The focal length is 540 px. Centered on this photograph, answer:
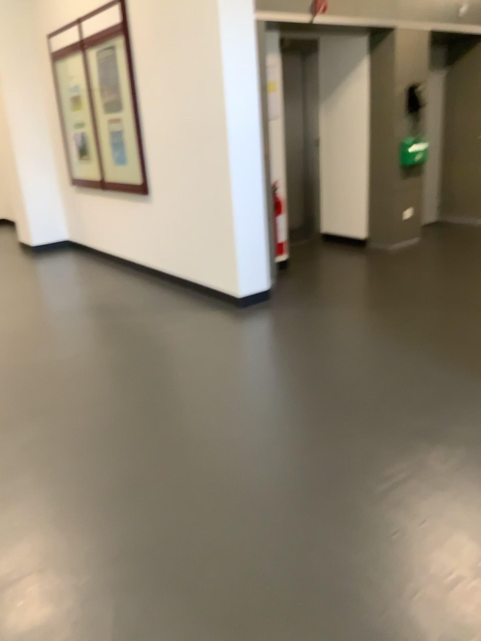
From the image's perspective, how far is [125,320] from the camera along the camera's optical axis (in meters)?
4.14

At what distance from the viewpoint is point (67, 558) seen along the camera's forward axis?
1858mm

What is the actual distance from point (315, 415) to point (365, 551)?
904mm

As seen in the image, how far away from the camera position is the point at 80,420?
2.75m

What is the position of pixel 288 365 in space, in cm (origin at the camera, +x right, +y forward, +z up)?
(29, 323, -31)

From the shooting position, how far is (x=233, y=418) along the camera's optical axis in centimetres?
269

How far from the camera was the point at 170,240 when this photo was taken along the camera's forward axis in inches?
189

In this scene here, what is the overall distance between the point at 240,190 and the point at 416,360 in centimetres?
177

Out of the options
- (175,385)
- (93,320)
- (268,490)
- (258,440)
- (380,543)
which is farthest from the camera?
(93,320)

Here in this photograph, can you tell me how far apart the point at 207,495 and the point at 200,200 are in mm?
2652

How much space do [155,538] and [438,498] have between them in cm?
106

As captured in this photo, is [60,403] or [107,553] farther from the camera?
[60,403]

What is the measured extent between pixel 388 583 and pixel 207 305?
2919mm

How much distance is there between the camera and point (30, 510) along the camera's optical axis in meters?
2.12

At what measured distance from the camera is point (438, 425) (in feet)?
8.23

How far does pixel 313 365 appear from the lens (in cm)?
321

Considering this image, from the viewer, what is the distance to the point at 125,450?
246 centimetres

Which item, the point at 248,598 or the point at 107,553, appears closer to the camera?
the point at 248,598

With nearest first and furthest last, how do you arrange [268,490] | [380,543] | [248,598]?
[248,598] → [380,543] → [268,490]

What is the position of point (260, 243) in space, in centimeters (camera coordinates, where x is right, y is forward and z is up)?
(17, 438, 57)

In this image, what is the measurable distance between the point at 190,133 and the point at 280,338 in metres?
1.75

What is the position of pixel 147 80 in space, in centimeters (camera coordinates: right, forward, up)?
(-75, 443, 192)

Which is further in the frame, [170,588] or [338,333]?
[338,333]
